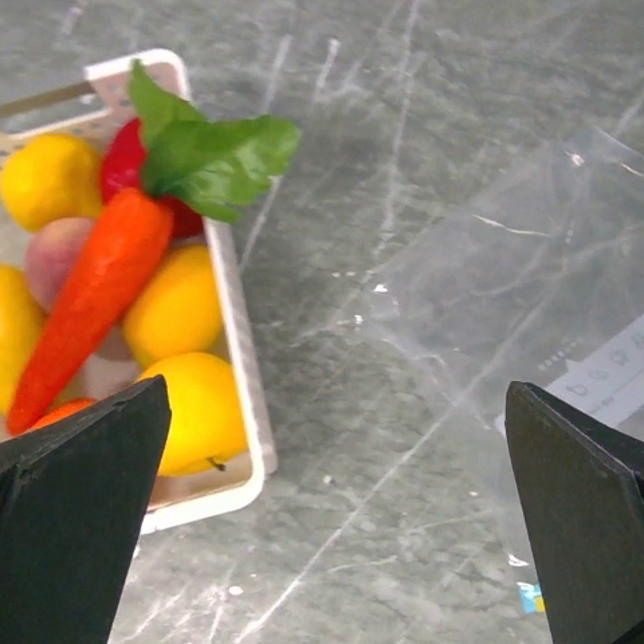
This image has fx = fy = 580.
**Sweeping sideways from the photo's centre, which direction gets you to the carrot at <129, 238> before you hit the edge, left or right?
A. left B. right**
A

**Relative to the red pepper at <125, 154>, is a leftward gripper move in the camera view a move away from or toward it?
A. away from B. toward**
B

